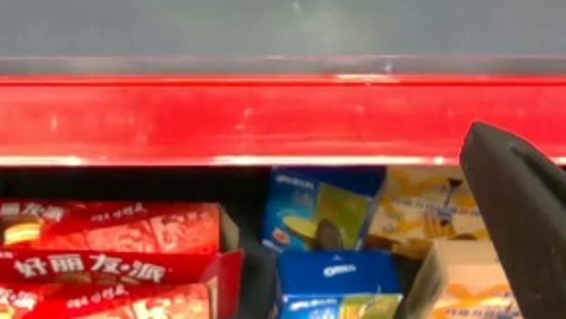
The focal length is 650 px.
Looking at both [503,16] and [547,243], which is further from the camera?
[503,16]

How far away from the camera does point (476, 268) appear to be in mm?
563

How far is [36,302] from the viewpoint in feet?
1.605

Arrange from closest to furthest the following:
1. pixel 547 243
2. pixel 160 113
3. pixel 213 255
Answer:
pixel 547 243
pixel 160 113
pixel 213 255

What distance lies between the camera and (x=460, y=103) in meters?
0.319

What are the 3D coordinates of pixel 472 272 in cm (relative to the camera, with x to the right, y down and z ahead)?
(15.3, 9.4, 56.5)

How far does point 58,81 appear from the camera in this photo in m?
0.270

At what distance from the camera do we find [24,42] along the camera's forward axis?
0.278m

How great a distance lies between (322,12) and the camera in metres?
0.323

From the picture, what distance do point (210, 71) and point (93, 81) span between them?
0.171 ft

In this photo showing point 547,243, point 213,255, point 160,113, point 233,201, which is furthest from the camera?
point 233,201

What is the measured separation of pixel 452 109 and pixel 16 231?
0.352 metres

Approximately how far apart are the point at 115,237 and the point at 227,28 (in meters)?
0.267

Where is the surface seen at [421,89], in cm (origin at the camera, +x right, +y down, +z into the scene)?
(6.2, -3.2, 31.1)

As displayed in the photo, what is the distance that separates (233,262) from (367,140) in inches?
10.79

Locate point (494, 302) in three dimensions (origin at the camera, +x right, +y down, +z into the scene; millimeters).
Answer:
(177, 123, 590)

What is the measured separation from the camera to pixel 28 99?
0.270 m

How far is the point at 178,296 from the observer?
507 mm

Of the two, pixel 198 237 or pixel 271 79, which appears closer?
pixel 271 79

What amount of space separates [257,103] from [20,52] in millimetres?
108

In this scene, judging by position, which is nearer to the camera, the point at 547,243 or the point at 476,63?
the point at 547,243

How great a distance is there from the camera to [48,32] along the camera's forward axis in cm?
28.5

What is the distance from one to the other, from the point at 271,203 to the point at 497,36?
1.075 feet
